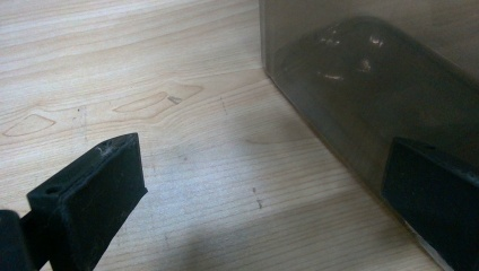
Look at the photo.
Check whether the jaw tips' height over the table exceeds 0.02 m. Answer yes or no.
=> Yes.
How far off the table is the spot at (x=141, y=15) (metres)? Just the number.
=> 0.000
